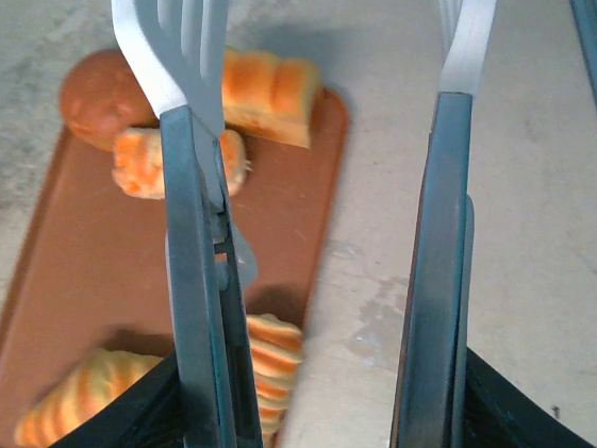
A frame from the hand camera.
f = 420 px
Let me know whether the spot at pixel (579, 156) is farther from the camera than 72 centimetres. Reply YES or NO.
NO.
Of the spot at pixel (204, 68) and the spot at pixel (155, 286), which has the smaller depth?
The spot at pixel (204, 68).
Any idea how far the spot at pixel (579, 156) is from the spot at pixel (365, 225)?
19.2 centimetres.
